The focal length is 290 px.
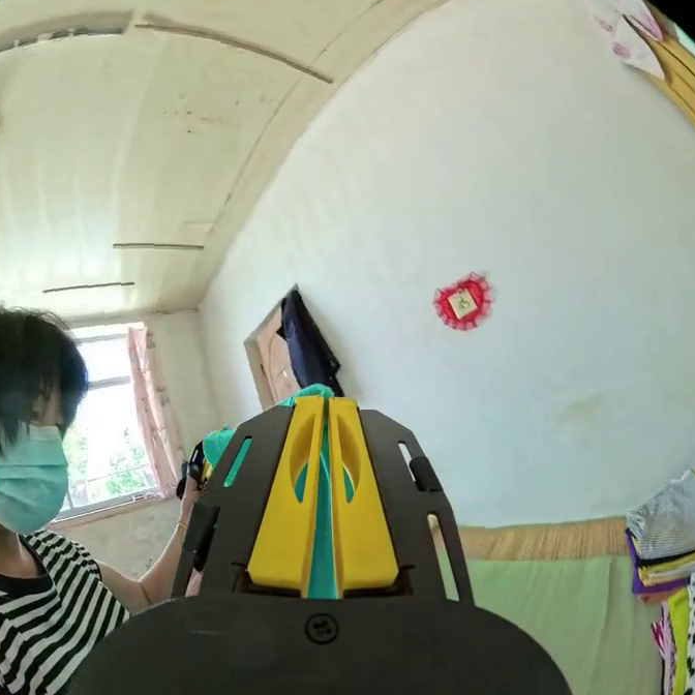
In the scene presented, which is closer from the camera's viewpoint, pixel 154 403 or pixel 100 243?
pixel 100 243

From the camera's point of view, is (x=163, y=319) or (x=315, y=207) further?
(x=163, y=319)

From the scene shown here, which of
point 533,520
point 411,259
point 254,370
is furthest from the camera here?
point 254,370

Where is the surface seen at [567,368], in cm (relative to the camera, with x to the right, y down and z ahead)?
(99.8, 4.8, 112.0)

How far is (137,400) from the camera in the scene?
310.7 cm

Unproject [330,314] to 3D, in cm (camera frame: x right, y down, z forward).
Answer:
(-12.2, -24.1, 213.6)

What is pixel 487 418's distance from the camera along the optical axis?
1388 mm

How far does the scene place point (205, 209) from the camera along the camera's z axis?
2441 mm

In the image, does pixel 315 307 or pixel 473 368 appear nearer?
pixel 473 368

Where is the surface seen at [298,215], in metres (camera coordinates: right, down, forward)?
(-0.378, -1.084, 2.271)

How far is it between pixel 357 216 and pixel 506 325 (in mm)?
1156

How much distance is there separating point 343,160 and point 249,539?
2.275 meters

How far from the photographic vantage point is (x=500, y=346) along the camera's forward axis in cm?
134.7

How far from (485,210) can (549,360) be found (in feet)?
2.560

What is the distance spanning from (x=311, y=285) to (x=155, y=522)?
3.389 m

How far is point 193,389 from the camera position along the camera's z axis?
3694mm

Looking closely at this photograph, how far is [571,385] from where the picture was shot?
1105mm

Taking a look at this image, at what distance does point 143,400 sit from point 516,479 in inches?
158.52

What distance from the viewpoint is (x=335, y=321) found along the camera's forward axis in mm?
2107

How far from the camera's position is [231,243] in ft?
10.176

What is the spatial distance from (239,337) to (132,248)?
154.2 centimetres

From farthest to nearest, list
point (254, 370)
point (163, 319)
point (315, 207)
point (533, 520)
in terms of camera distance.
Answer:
point (163, 319)
point (254, 370)
point (315, 207)
point (533, 520)

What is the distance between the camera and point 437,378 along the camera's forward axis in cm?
158.7
